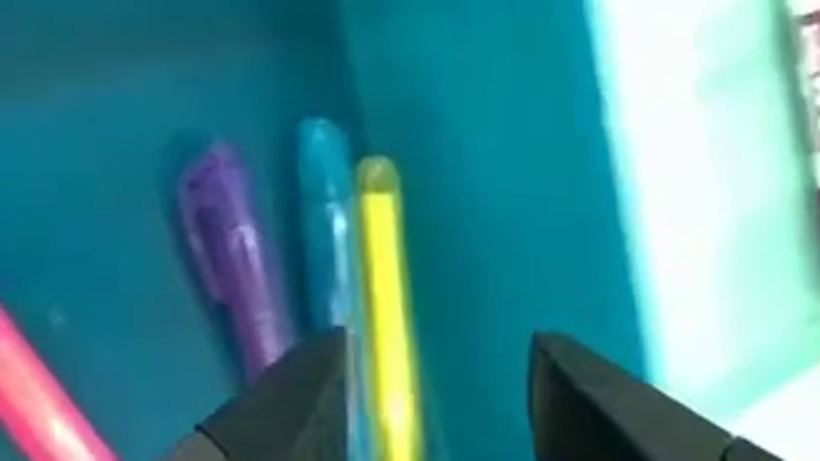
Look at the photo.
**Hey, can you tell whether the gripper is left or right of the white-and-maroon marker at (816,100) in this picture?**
left

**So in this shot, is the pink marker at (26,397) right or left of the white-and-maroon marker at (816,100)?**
left

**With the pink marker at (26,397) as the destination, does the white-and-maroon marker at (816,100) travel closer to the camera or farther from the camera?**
closer

